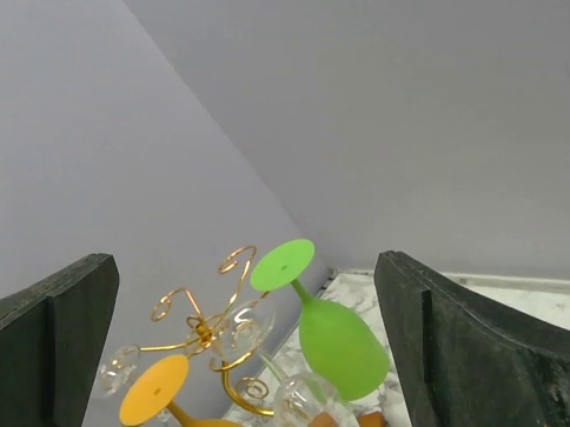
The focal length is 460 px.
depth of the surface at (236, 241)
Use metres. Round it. Approx. 1.00 m.
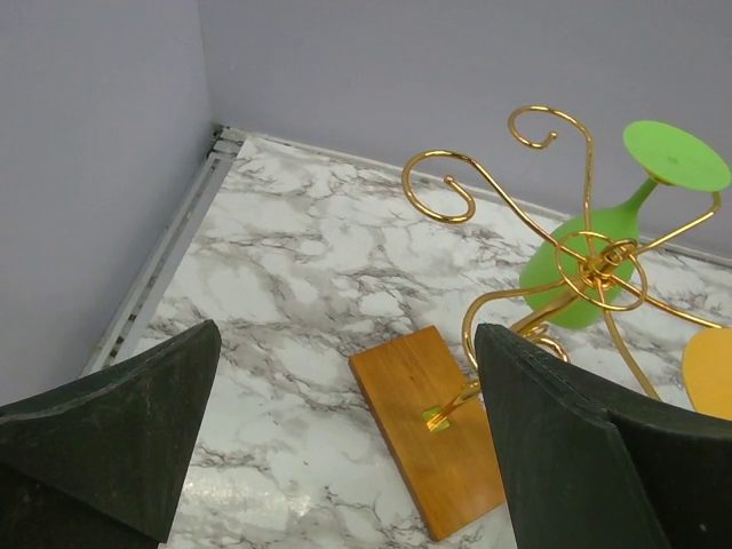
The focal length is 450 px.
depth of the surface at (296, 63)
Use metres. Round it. Approx. 0.64 m.
